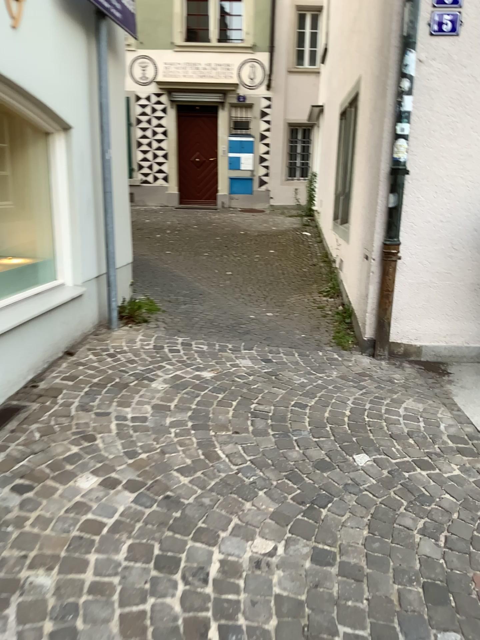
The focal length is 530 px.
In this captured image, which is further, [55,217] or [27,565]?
[55,217]

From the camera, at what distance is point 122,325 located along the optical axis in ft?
14.5

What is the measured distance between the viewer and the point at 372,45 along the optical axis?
4406 millimetres

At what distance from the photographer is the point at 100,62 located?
4.21 metres

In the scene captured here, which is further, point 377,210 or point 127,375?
point 377,210

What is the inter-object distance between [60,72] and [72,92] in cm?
21

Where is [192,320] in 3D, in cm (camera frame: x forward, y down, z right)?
(474, 2, -43)

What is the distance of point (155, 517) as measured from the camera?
217 cm

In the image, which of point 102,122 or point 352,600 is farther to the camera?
point 102,122

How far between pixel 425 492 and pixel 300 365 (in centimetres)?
162

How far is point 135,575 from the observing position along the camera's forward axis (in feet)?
6.17

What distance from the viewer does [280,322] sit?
4.94 metres

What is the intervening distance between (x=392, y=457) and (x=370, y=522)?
55cm

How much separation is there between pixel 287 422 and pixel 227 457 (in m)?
0.54

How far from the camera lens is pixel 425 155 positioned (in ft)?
13.0

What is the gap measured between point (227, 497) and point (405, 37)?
3.42m

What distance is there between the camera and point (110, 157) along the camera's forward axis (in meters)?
4.53

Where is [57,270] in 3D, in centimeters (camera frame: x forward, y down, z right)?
(390, -35, -134)

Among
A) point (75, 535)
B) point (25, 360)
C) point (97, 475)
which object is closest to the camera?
point (75, 535)

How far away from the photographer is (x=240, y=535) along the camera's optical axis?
2.14 metres

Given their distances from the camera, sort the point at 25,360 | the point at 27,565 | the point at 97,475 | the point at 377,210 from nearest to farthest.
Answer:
1. the point at 27,565
2. the point at 97,475
3. the point at 25,360
4. the point at 377,210

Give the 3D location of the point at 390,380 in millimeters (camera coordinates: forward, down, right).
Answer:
(3793, 441, 1061)

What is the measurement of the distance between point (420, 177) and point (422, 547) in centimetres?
280
